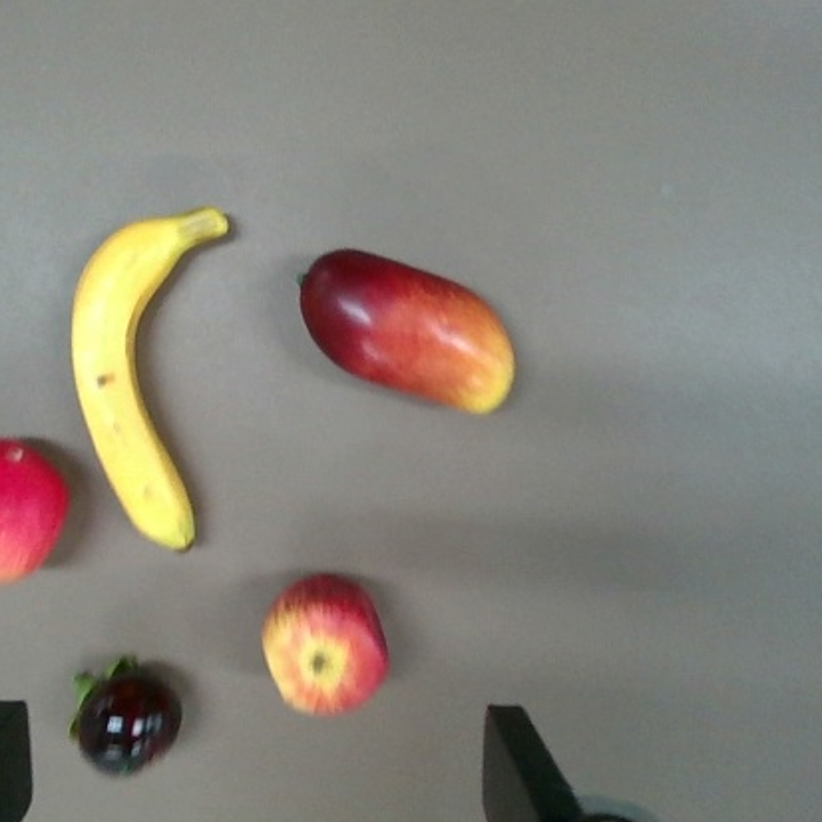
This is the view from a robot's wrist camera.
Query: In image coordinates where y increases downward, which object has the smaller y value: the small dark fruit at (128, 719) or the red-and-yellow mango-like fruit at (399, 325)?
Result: the red-and-yellow mango-like fruit
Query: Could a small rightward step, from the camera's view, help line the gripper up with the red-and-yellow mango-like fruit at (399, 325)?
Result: yes
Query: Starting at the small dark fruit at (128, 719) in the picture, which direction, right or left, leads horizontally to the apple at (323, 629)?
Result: right
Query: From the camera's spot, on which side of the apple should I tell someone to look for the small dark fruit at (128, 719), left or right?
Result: left
